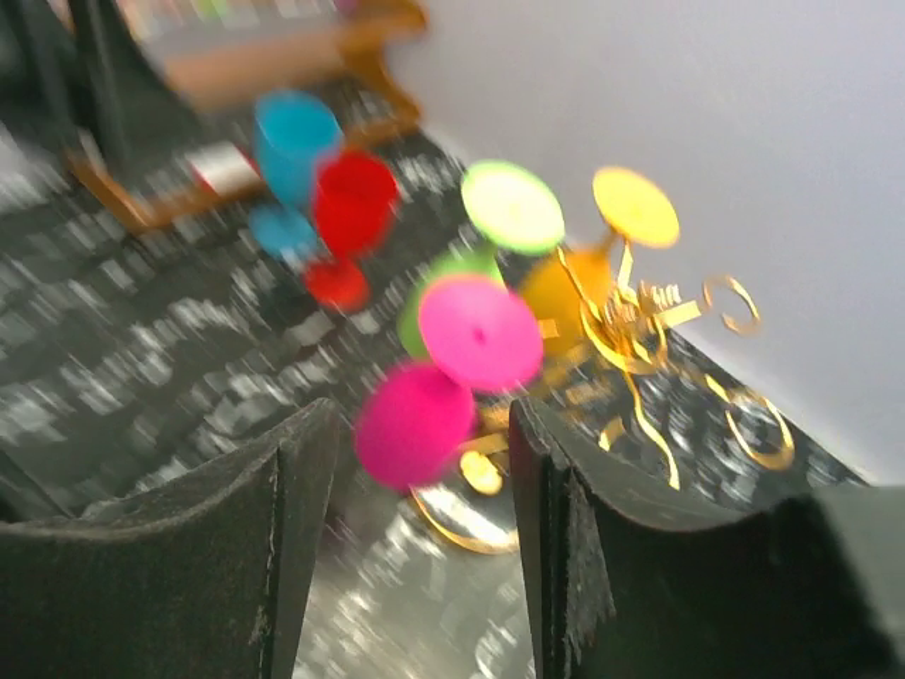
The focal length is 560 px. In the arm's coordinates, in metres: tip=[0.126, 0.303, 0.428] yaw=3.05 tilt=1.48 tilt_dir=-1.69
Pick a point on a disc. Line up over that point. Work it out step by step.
Disc: at (632, 204)
Where the gripper would land: (296, 626)
Error right in the picture ≈ 0.196 m
Error up in the picture ≈ 0.262 m
Picture right, in the arm's axes = (cos(yaw), sin(yaw)) = (cos(3.05), sin(3.05)) = (-0.996, 0.091)
Picture up, in the arm's axes = (-sin(yaw), cos(yaw)) = (-0.091, -0.996)
Move = error right × picture right + error up × picture up = 0.196 × (-0.996, 0.091) + 0.262 × (-0.091, -0.996) = (-0.219, -0.243) m
New position = tip + move = (0.126, 0.303) + (-0.219, -0.243) = (-0.093, 0.060) m
Distance to move = √((-0.219)² + (-0.243)²) = 0.327 m
Lined up before the move (within 0.02 m)? 0.327 ≥ 0.02, so no
